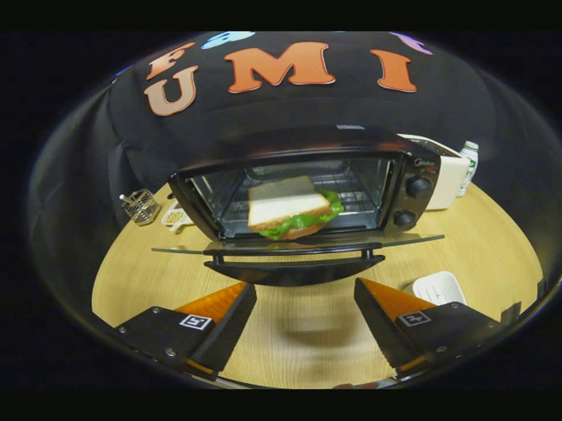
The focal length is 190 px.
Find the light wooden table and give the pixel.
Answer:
[299,333]

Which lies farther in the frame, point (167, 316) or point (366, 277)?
point (366, 277)

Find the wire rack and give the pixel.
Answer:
(357, 202)

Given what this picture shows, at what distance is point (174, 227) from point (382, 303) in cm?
49.4

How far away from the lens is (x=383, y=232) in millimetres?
287

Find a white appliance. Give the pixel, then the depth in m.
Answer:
(448,175), 0.253 m

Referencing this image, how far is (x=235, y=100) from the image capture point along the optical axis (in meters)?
0.582

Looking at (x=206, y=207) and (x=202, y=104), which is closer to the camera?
(x=206, y=207)

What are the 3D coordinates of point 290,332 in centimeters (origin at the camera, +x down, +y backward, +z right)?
(18.6, -20.5, 0.7)

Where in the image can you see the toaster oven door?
[293,248]

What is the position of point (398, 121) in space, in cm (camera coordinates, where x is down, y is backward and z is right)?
(-39.1, -53.9, 41.9)

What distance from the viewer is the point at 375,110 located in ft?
1.753

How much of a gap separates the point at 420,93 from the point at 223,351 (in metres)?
0.859

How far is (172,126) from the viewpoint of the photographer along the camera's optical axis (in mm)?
677

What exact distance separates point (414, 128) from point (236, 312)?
2.678 feet

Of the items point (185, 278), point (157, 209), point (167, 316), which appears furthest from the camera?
point (157, 209)

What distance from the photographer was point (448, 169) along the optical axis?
0.796ft

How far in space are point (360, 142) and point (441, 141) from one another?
0.676 metres

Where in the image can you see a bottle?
[469, 164]

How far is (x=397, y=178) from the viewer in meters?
0.210

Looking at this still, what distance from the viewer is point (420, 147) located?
20.0cm

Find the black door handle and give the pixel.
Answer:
(293, 271)

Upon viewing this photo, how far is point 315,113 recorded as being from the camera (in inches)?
23.27
